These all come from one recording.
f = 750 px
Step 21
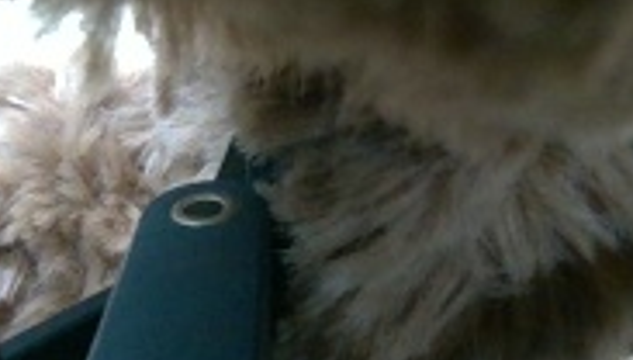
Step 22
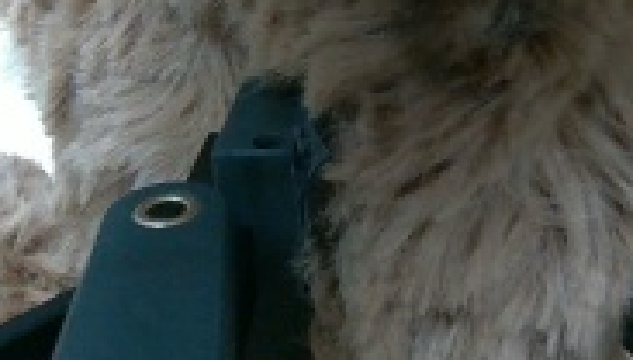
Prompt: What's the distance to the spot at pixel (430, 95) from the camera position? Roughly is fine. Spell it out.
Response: Eight centimetres

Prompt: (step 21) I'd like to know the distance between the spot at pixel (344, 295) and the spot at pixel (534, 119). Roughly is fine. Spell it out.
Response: Three centimetres

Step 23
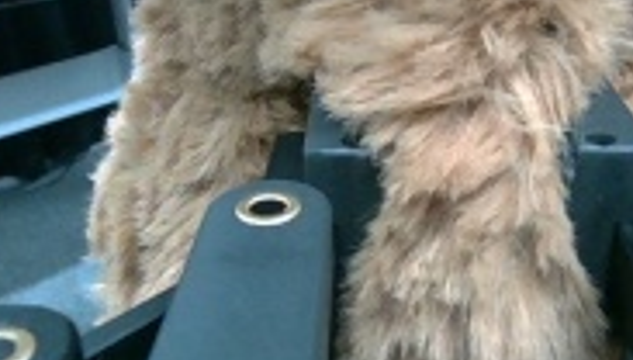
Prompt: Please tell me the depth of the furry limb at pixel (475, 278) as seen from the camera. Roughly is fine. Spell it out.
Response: Eight centimetres

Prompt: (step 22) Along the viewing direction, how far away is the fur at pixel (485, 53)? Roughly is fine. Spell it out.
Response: Eight centimetres

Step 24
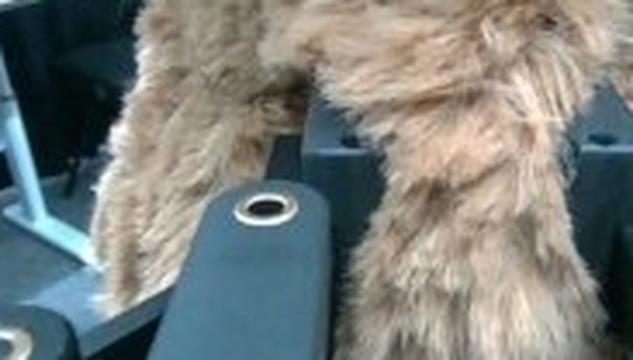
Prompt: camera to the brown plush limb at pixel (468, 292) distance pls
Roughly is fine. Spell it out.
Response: Eight centimetres

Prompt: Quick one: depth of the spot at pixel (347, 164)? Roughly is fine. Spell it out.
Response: Eight centimetres

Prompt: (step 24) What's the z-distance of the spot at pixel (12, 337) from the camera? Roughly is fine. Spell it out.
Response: Seven centimetres

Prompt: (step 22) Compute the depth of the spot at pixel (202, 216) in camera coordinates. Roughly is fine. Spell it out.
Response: Seven centimetres

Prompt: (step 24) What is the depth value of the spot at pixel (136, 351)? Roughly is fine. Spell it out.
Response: Seven centimetres

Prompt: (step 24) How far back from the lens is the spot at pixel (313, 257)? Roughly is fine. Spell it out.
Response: Seven centimetres

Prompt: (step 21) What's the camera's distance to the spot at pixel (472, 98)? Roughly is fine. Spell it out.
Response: Seven centimetres

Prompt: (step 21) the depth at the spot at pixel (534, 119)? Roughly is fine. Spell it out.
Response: Eight centimetres

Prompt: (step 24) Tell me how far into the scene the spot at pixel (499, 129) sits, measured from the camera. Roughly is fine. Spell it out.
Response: Eight centimetres

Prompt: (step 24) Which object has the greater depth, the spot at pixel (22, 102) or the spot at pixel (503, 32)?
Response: The spot at pixel (22, 102)

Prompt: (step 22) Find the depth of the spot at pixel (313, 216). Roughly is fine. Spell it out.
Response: Eight centimetres

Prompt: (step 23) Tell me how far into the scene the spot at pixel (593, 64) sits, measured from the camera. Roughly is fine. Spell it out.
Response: Nine centimetres

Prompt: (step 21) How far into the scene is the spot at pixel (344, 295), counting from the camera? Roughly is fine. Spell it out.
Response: Eight centimetres

